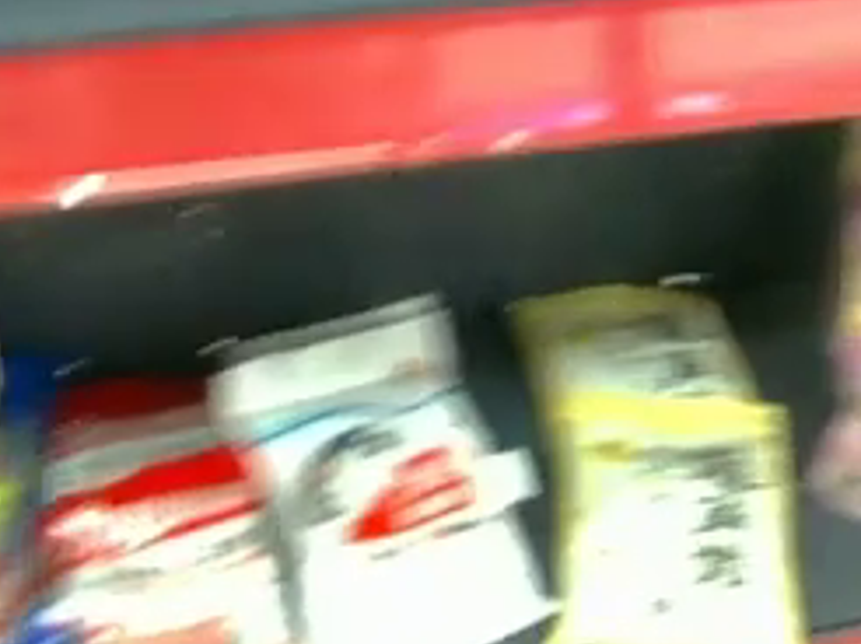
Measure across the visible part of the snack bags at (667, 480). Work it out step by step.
Physical span ~ 14.6 cm
Edge pixels: (555, 492), (792, 468)
Span in pixels = sqrt((792 - 555)**2 + (492 - 468)**2) = 238 px
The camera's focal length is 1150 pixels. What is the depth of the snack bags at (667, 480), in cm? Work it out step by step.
Distance from the camera = focal length * physical span / span in pixels = 1150 * 14.6 / 238 = 70.5 cm
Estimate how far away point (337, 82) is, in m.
0.32
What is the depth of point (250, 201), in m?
0.72
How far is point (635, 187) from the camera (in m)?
0.77
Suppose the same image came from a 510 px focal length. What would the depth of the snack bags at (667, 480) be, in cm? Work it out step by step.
Distance from the camera = focal length * physical span / span in pixels = 510 * 14.6 / 238 = 31.3 cm
